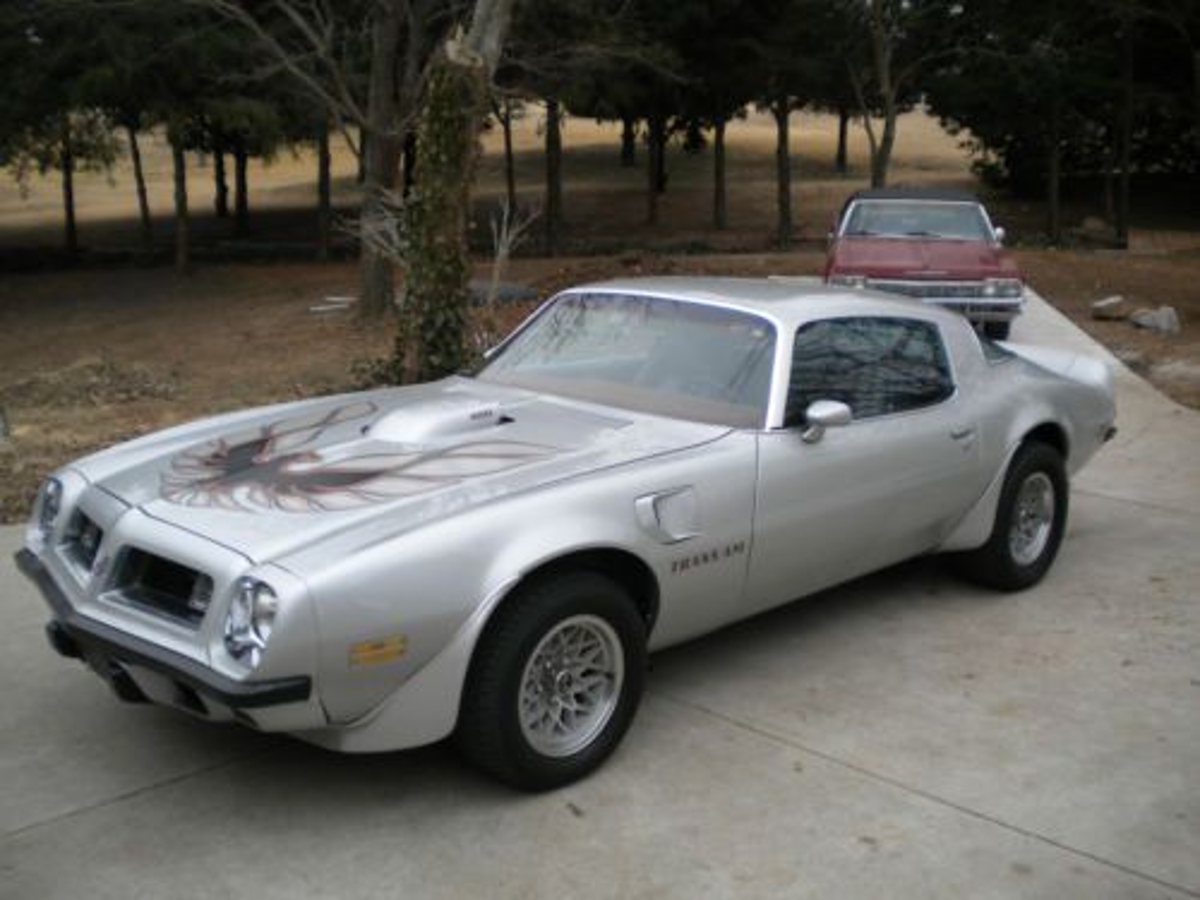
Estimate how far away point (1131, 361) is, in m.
12.51
